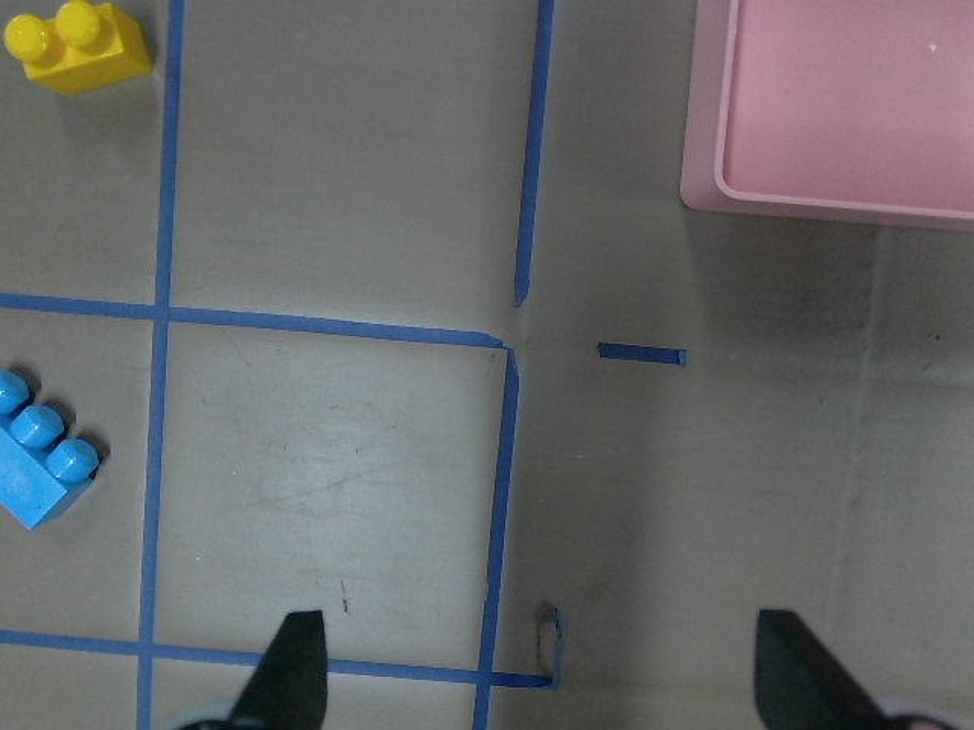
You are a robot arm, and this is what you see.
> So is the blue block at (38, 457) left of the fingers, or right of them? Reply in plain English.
For alignment with the blue block at (38, 457), the direction of travel is left.
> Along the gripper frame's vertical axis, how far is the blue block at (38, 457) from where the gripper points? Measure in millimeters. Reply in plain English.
The TCP, moving up or down in the gripper frame to center on the blue block at (38, 457), needs to go 35 mm down.
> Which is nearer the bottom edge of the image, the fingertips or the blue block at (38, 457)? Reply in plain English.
The fingertips are nearer the bottom of the image than the blue block at (38, 457).
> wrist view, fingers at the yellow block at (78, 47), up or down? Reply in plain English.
From the wrist cam's viewpoint, getting the tool on the yellow block at (78, 47) means going up.
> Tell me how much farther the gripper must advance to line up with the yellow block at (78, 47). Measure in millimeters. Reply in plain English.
Along the gripper's pointing direction, the yellow block at (78, 47) lies ahead of the fingertips by 278 mm.
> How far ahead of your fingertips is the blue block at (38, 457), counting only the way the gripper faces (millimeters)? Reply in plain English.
Measured along the approach axis, the fingertips are short of the blue block at (38, 457) by 296 mm.
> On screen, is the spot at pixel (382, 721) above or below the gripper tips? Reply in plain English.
In the camera image, the spot at pixel (382, 721) is below the gripper tips.
